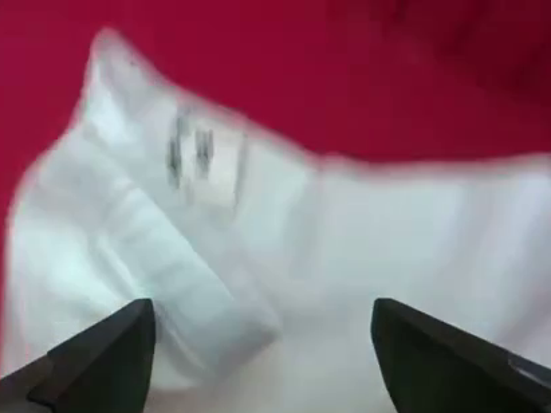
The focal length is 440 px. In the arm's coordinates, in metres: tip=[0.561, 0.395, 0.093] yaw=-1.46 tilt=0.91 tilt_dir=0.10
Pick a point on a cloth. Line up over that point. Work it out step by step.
Cloth: at (494, 242)
Where the gripper would land: (249, 378)
Gap right in the image ≈ 0.094 m
Gap up in the image ≈ 0.047 m
Image right, in the arm's axes = (cos(yaw), sin(yaw)) = (cos(-1.46), sin(-1.46)) = (0.111, -0.994)
Image up, in the arm's axes = (-sin(yaw), cos(yaw)) = (0.994, 0.111)
Move = gap right · image right + gap up · image up = 0.094 · (0.111, -0.994) + 0.047 · (0.994, 0.111) = (0.057, -0.088) m
Target = tip + move = (0.561, 0.395) + (0.057, -0.088) = (0.618, 0.307) m
Length of the move = √(0.057² + (-0.088)²) = 0.105 m
Lined up before moving (within 0.02 m)? 0.105 ≥ 0.02, so no
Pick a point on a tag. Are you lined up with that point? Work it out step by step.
Tag: at (205, 156)
Where the gripper would land: (249, 378)
Gap right in the image ≈ -0.017 m
Gap up in the image ≈ 0.082 m
Image right, in the arm's axes = (cos(yaw), sin(yaw)) = (cos(-1.46), sin(-1.46)) = (0.111, -0.994)
Image up, in the arm's axes = (-sin(yaw), cos(yaw)) = (0.994, 0.111)
Move = gap right · image right + gap up · image up = -0.017 · (0.111, -0.994) + 0.082 · (0.994, 0.111) = (0.080, 0.026) m
Target = tip + move = (0.561, 0.395) + (0.080, 0.026) = (0.641, 0.421) m
Length of the move = √(0.080² + 0.026²) = 0.084 m
Lined up (within 0.02 m)? 0.084 ≥ 0.02, so no
